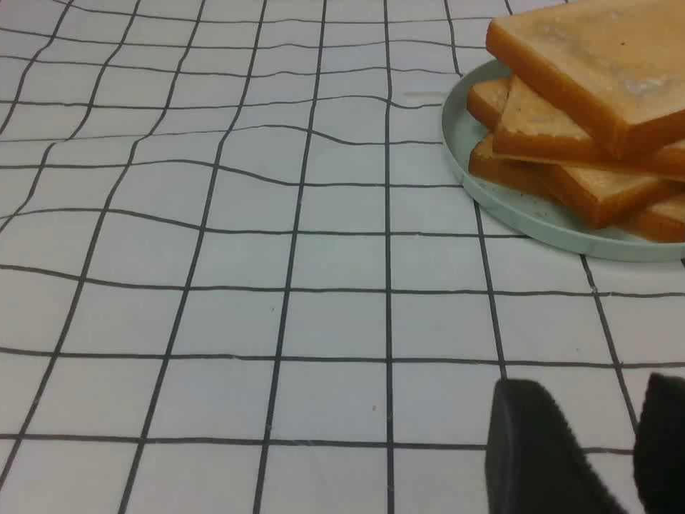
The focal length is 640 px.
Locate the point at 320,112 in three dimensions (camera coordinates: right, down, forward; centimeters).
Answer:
(-1.4, -9.1, 40.6)

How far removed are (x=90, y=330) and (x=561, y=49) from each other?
0.264 m

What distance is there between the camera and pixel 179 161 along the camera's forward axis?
36.8 centimetres

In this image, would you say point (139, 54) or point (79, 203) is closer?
point (79, 203)

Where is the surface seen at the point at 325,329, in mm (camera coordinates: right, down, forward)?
(-8, 33, 289)

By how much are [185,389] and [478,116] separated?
8.64 inches

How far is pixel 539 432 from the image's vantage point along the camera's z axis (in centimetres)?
9.7

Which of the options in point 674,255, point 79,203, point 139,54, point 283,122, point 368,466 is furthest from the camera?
point 139,54

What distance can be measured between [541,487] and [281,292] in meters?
0.226

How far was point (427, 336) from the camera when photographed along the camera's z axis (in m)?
0.287

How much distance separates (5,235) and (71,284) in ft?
0.182

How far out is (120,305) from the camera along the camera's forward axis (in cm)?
30.0

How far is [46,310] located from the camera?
29.8cm

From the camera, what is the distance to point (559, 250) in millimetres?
323

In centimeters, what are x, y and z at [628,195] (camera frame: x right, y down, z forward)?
(13.3, -2.8, 30.2)

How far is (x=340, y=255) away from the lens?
1.058 ft

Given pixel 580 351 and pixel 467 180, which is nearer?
pixel 580 351

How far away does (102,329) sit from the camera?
0.290 meters

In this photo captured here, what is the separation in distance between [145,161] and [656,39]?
28.1 cm

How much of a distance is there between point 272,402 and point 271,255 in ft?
0.280

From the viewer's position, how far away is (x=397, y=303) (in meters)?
0.300

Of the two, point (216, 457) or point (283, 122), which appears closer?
point (216, 457)

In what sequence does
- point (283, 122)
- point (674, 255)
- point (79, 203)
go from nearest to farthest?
point (674, 255)
point (79, 203)
point (283, 122)
